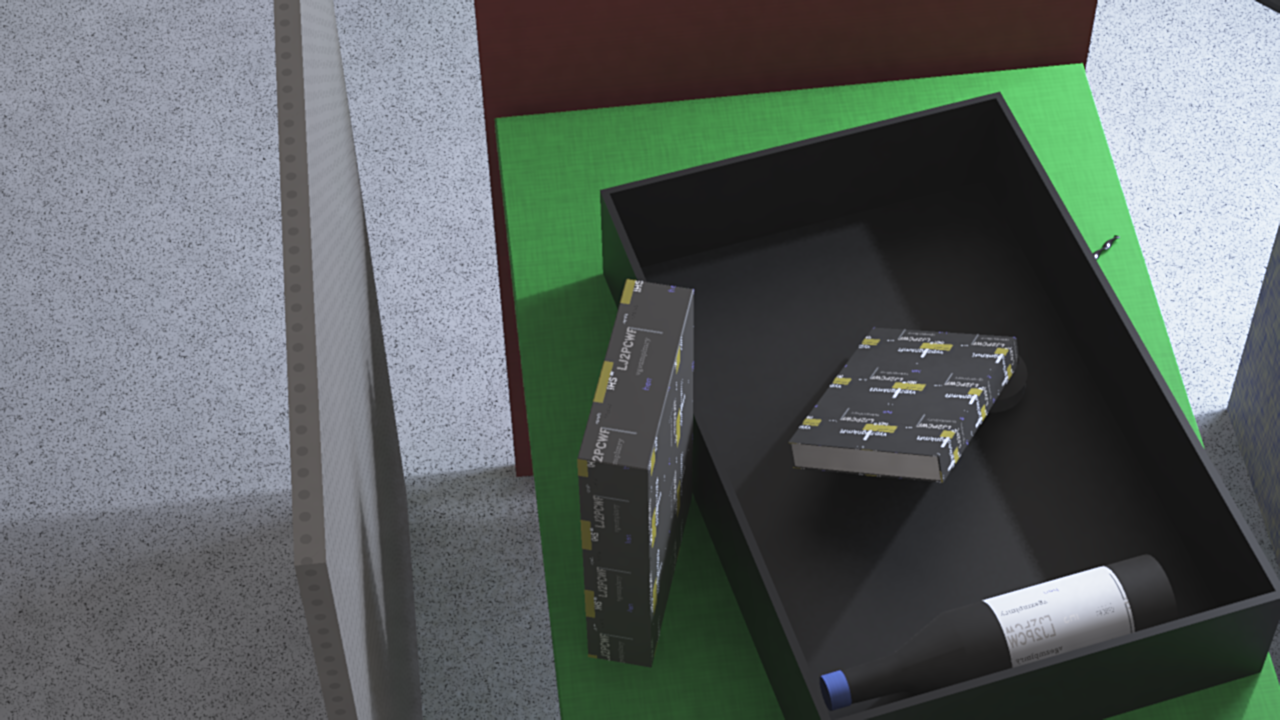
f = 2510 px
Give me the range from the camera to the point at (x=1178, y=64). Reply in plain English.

The point at (x=1178, y=64) lies at roughly 3.48 meters from the camera.

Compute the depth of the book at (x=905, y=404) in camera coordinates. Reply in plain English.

Measured from the camera, the book at (x=905, y=404) is 2.20 meters away.

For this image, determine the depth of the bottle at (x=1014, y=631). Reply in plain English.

The photo places the bottle at (x=1014, y=631) at a depth of 2.07 meters.

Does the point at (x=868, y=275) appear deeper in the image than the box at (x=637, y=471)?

Yep.

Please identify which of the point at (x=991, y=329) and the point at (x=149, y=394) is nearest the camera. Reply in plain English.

Comparing how far the point at (x=991, y=329) and the point at (x=149, y=394) are from the camera, the nearer is the point at (x=991, y=329).

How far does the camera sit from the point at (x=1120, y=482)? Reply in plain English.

In camera coordinates, the point at (x=1120, y=482) has a depth of 2.25 meters.

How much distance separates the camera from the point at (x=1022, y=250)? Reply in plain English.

The point at (x=1022, y=250) appears at a camera distance of 2.42 meters.

